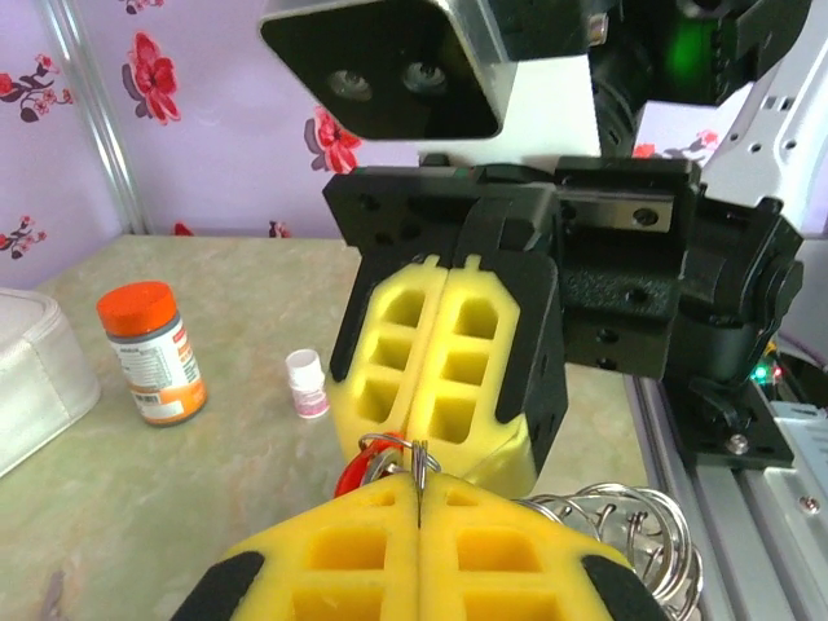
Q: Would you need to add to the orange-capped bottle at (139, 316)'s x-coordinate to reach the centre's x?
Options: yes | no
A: yes
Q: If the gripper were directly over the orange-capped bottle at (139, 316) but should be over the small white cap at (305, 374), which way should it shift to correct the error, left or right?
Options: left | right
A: right
